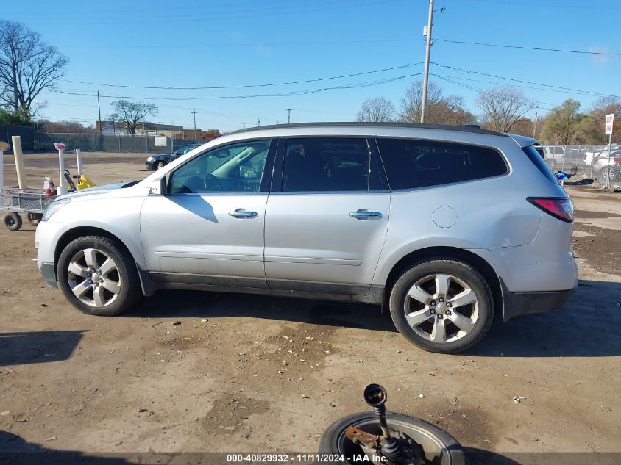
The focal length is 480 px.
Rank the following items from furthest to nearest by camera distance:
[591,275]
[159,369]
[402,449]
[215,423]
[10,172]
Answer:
1. [10,172]
2. [591,275]
3. [159,369]
4. [215,423]
5. [402,449]

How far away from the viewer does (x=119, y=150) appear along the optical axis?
57.9 m

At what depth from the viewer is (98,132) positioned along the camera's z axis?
262 ft

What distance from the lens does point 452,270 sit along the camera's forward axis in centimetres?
389

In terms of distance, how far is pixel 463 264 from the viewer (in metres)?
3.90

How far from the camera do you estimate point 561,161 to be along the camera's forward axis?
101ft

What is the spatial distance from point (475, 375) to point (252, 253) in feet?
6.92

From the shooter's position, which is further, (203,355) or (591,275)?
(591,275)

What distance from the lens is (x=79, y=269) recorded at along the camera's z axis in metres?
4.66

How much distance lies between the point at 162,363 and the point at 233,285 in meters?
0.96

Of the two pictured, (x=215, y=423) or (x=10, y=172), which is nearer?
(x=215, y=423)

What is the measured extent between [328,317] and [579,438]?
246 cm

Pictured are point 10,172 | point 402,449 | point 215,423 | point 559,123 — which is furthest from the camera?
point 559,123

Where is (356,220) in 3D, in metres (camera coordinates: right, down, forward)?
(0.39, -0.11, 4.02)

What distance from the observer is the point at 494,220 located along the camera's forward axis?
12.5 ft

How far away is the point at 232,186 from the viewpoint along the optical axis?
4.47 meters

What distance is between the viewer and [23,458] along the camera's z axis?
266cm

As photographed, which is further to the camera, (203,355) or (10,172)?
(10,172)

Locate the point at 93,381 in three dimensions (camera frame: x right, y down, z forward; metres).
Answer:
(-1.60, 1.10, 3.52)

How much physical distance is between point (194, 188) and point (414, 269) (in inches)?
85.7

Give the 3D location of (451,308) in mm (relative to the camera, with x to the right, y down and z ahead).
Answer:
(1166, 633, 3948)

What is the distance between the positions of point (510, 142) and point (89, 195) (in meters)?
3.99

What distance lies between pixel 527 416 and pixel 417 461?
43.8 inches
